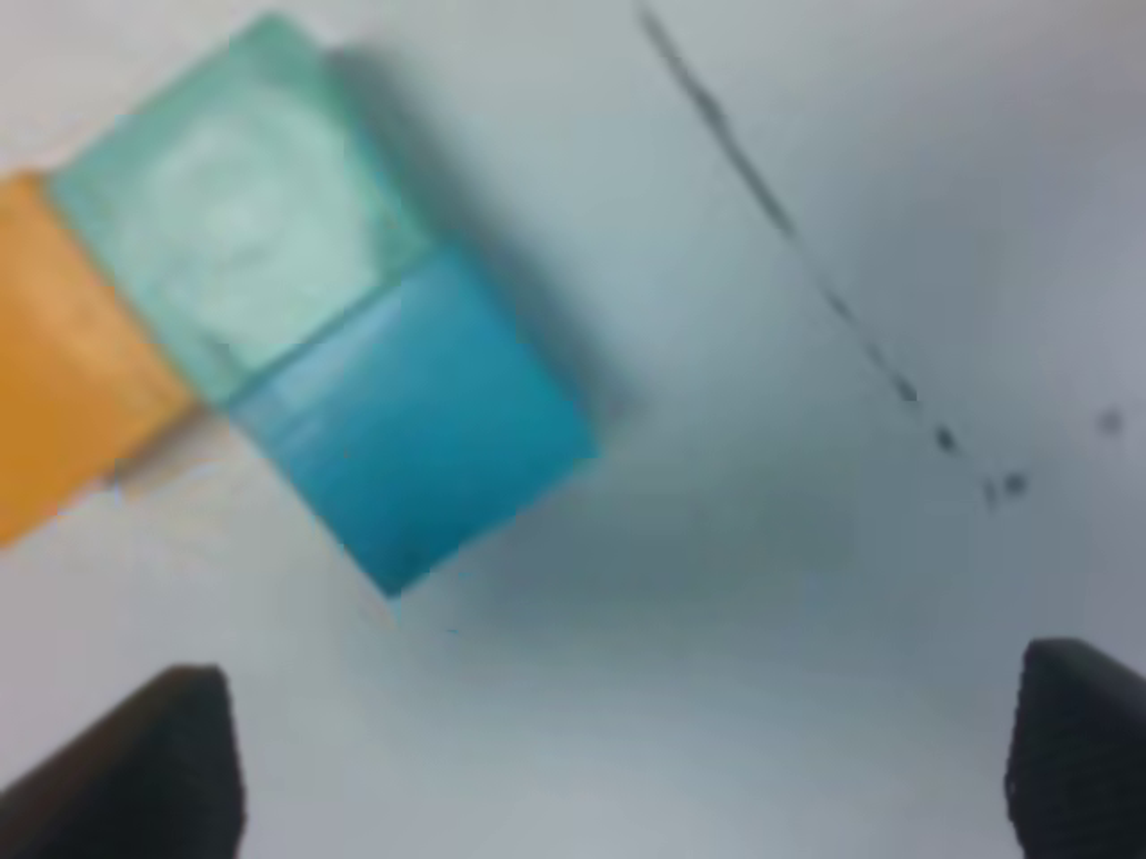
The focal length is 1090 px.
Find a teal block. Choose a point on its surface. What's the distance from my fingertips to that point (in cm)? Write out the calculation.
Where the fingertips would meet: pixel (599, 702), depth ≈ 12.0 cm
Teal block: pixel (240, 206), depth ≈ 14.9 cm
Ahead = object depth − fingertip depth = 14.9 − 12.0 = 2.9 cm
Right of the fingertips ≈ -4.8 cm
Down from the fingertips ≈ -6.0 cm
Distance = √(ahead² + right² + down²) = √(2.9² + (-4.8)² + (-6.0)²) = 8.2 cm
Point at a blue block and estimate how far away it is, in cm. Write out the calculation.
Pixel: (416, 425)
Edge pixels: (311, 504), (526, 346)
Apparent size = √((526 − 311)² + (504 − 346)²) = 267 px
Real size ≈ 3.9 cm
Depth = focal length × real size / apparent size = 1090 × 3.9 / 267 = 15.9 cm
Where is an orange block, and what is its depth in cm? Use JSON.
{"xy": [90, 392], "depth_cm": 15.6}
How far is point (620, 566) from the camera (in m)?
0.179
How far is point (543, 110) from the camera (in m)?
0.162
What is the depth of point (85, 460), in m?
0.158
